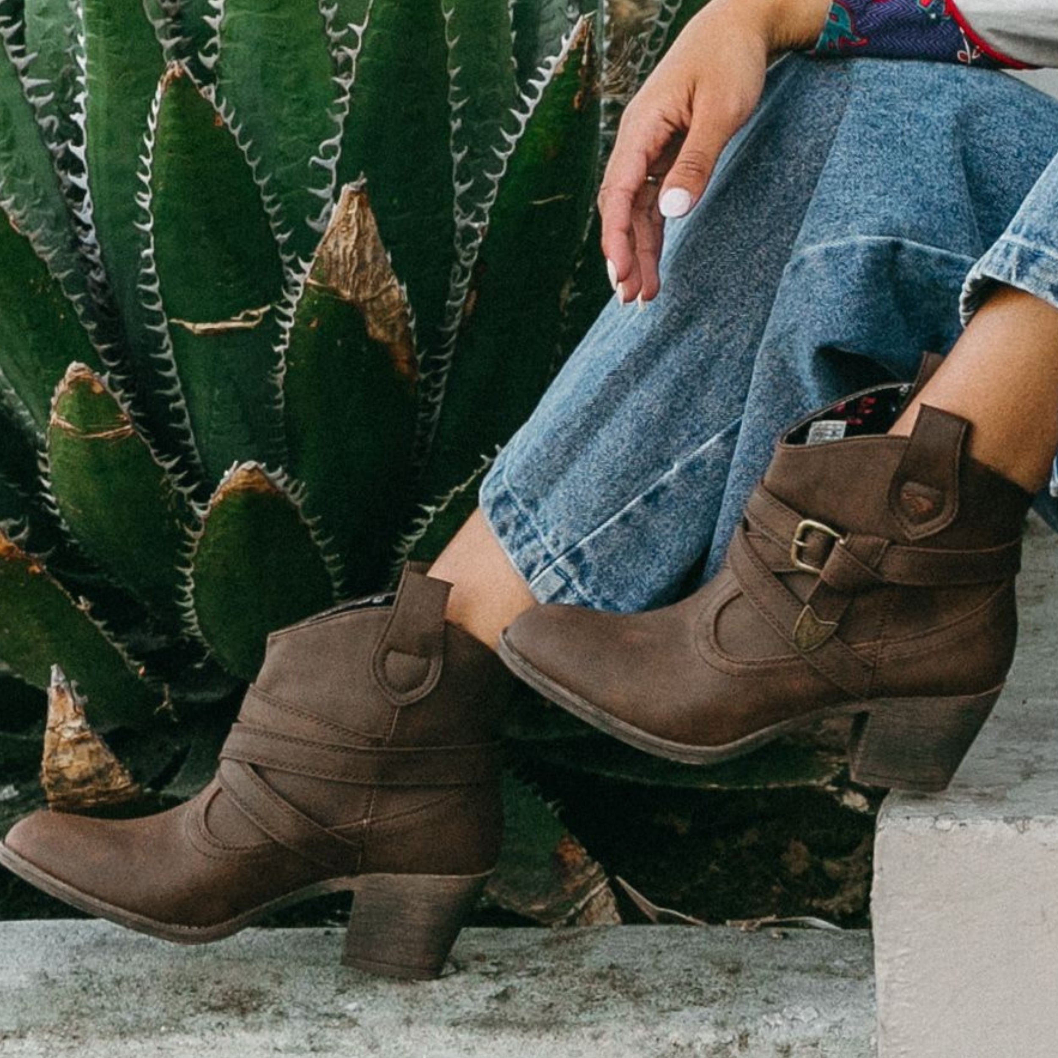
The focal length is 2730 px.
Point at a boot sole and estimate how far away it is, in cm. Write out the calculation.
Pixel: (874, 737)
Edge pixels: (510, 669), (967, 745)
Size in the image = sqrt((967 - 510)^2 + (745 - 669)^2) = 463 px
True size ≈ 23.9 cm
Distance = focal length * true size / size in the image = 2730 * 23.9 / 463 = 140.9 cm
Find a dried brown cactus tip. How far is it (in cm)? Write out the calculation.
Pixel: (78, 756)
Edge pixels: (52, 667), (97, 806)
Size in the image = sqrt((97 - 52)^2 + (806 - 667)^2) = 146 px
True size ≈ 8.7 cm
Distance = focal length * true size / size in the image = 2730 * 8.7 / 146 = 162.7 cm
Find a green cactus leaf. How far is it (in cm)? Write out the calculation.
Pixel: (522, 273)
Edge pixels: (441, 493), (589, 23)
Size in the image = sqrt((589 - 441)^2 + (493 - 23)^2) = 493 px
True size ≈ 30.8 cm
Distance = focal length * true size / size in the image = 2730 * 30.8 / 493 = 170.6 cm
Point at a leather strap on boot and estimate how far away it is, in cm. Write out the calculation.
Pixel: (340, 770)
Edge pixels: (225, 792), (500, 768)
Size in the image = sqrt((500 - 225)^2 + (792 - 768)^2) = 276 px
True size ≈ 15.1 cm
Distance = focal length * true size / size in the image = 2730 * 15.1 / 276 = 149.4 cm
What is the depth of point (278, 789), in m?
1.49
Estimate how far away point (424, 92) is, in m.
1.63
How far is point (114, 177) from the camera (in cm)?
167.1
